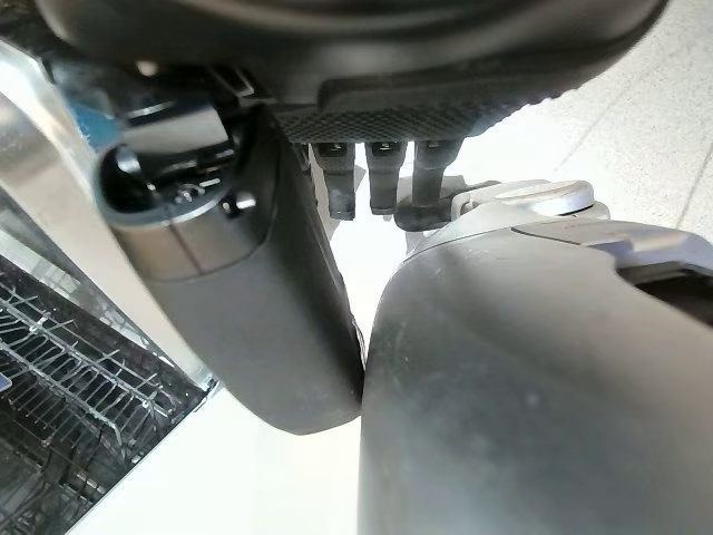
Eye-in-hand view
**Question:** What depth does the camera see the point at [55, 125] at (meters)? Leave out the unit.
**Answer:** 0.158

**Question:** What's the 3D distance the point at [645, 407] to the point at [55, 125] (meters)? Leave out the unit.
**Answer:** 0.231

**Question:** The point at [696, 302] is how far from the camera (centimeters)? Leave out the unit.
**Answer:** 7.5

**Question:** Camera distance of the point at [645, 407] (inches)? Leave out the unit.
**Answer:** 1.7

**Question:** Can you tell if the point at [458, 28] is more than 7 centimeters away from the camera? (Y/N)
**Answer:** N

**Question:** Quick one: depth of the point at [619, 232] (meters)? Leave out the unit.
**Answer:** 0.091

